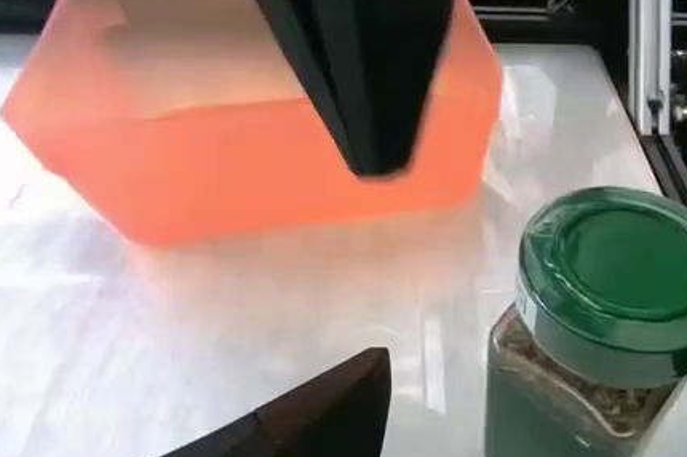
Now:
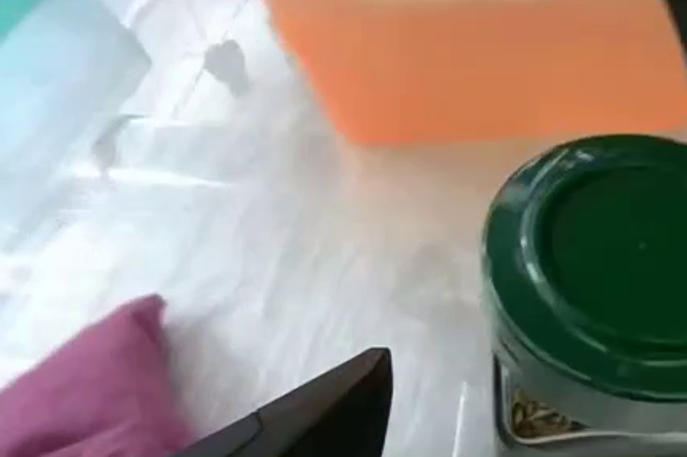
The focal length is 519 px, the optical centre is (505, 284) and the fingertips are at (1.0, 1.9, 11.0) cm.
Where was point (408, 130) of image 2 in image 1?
[199, 227]
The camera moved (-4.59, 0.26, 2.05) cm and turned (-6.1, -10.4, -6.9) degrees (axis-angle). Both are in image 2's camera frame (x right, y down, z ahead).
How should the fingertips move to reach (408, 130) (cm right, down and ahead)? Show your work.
Match in image 1: (199, 227)
Lens distortion: small
With the camera's turn undone = (199, 227) rotated by (6.1, 10.4, 6.9) degrees = (321, 148)
Parallax in x = 321 - 408 = -87 px
Pixels from centre = 321 - 505 = -184 px
Depth = (focal length * move right - pixels from centre * move ahead) / parallax = (519 * (-4.59) - (-184) * 2.05) / (-87) = (-2382.21 - (-377.2)) / (-87) = -2005.01 / (-87) = 23.0 cm
Right of the camera = (x - centre x) * depth / focal length = (408 - 505) * 23.0 / 519 = -4.3 cm
Down from the camera = (y - centre y) * depth / focal length = (130 - 284) * 23.0 / 519 = -6.8 cm
Offset = (right, down, depth) - fingertips = (-4.3, -6.8, 23.0) - (1.0, 1.9, 11.0) = (-5.3, -8.7, 12.0) cm
Between the fingers? no
